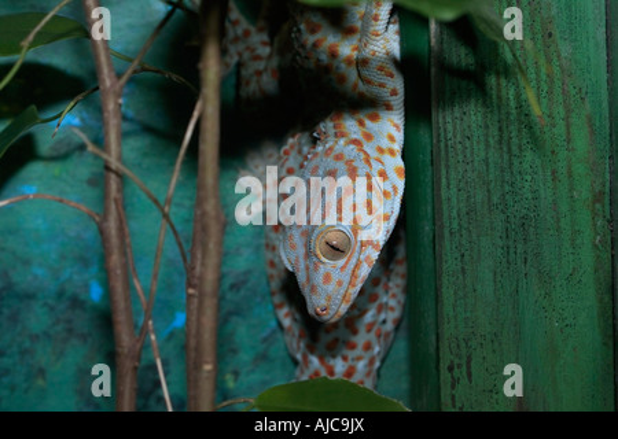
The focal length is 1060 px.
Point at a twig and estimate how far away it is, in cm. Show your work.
Pixel: (168, 199)
Edges: (149, 306), (198, 100)
Span in pixels = √((198 − 149)² + (306 − 100)²) = 212 px
True span ≈ 6.2 cm
Distance = focal length × true span / span in pixels = 1060 × 6.2 / 212 = 31.0 cm
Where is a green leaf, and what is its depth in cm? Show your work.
Pixel: (324, 398)
Edges: (257, 397), (408, 410)
Span in pixels = √((408 − 257)² + (410 − 397)²) = 152 px
True span ≈ 4.4 cm
Distance = focal length × true span / span in pixels = 1060 × 4.4 / 152 = 30.7 cm
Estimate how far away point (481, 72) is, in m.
0.404
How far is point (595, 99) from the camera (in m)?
0.396
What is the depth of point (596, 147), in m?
0.399
